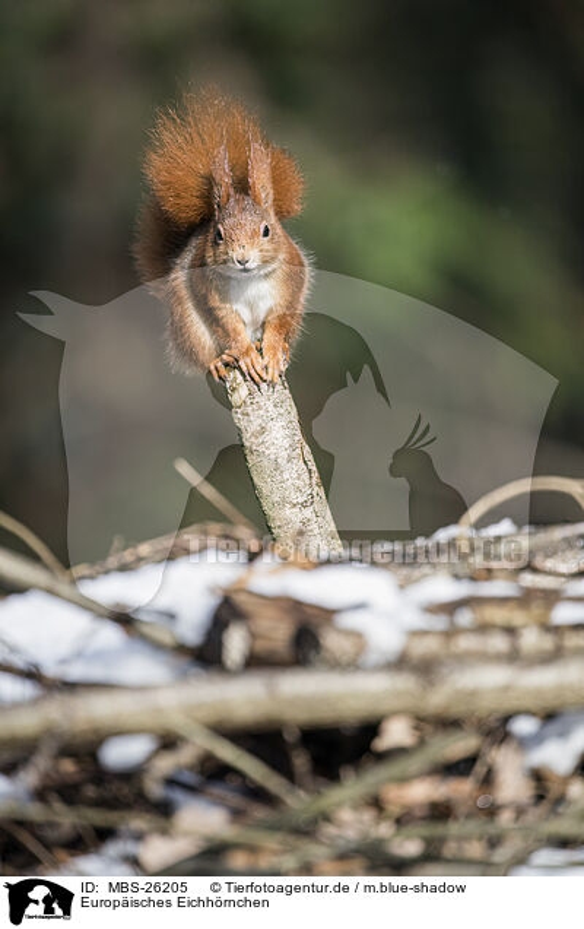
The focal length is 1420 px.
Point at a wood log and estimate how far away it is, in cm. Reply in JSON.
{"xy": [282, 468], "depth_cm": 90.6}
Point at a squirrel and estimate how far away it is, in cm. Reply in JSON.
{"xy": [222, 238], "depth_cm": 94.2}
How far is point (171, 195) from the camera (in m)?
0.968
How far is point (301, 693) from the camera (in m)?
0.676
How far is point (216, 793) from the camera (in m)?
0.720
